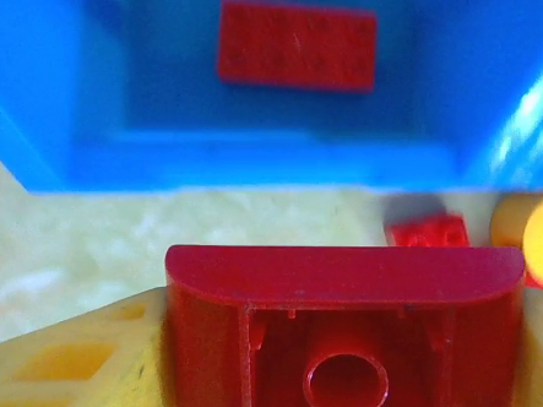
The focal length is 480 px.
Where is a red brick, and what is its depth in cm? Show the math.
Location: (343, 327)
Edge pixels: (166, 338), (522, 338)
Size in the image = 522 − 166 = 356 px
Actual size ≈ 5.4 cm
Distance = focal length × actual size ÷ size in the image = 480 × 5.4 ÷ 356 = 7.3 cm
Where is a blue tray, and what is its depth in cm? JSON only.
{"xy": [251, 164], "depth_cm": 15.8}
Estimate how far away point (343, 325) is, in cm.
7.3
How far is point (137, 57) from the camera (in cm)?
20.4
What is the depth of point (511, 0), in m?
0.13
